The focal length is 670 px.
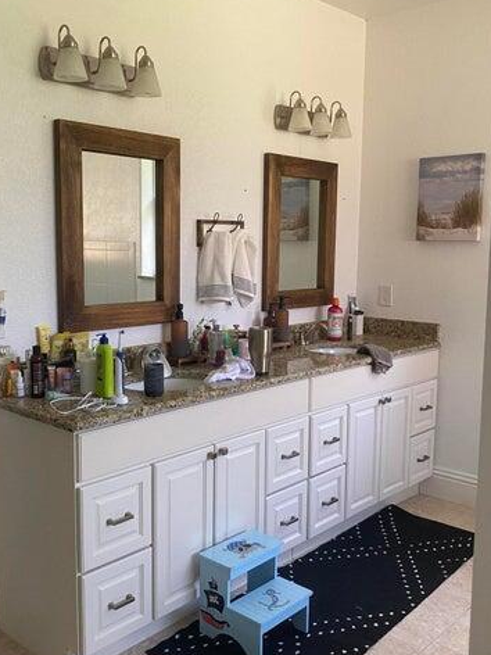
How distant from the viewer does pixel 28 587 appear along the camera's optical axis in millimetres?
2366

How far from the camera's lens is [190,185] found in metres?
3.07

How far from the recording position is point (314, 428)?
120 inches

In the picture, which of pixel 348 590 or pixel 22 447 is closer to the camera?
pixel 22 447

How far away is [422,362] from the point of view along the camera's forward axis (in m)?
3.73

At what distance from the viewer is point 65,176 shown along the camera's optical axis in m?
2.55

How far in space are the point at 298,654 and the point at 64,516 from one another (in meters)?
0.98

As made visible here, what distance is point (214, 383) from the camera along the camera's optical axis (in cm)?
268

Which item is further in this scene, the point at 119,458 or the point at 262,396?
the point at 262,396

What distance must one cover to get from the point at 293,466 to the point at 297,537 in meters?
0.34

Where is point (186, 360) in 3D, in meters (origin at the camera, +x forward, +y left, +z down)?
(3.01, 0.27, 0.15)

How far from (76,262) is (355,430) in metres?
1.58

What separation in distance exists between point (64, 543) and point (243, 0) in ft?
8.37

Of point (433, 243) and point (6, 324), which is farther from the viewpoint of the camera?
point (433, 243)

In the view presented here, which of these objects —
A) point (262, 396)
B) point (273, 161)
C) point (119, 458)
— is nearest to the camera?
point (119, 458)

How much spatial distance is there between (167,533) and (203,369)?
800 mm

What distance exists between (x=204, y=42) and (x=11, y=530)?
2.23 m

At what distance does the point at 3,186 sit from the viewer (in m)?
2.40

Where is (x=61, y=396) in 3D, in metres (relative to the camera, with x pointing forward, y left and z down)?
(2.39, 0.66, 0.25)

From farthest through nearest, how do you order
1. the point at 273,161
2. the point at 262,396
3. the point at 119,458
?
the point at 273,161
the point at 262,396
the point at 119,458

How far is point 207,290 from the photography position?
3.14m

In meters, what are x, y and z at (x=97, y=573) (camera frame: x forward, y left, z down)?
(2.19, 0.49, 0.81)

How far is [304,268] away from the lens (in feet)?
12.4
